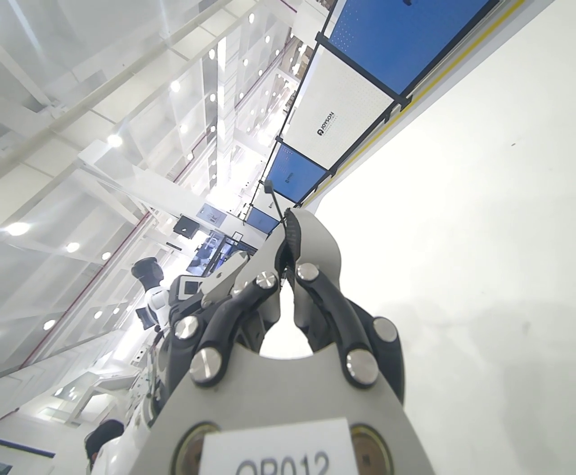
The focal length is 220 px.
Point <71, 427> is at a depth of 3.80 m.
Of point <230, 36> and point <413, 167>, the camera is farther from point <230, 36>.
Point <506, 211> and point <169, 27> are 6.72 m apart.
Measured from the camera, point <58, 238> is 4.25 m away.
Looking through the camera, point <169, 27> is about 4.40 m away.
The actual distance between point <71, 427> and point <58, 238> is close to 3.77 m.
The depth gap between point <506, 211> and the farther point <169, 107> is 4.86 m.
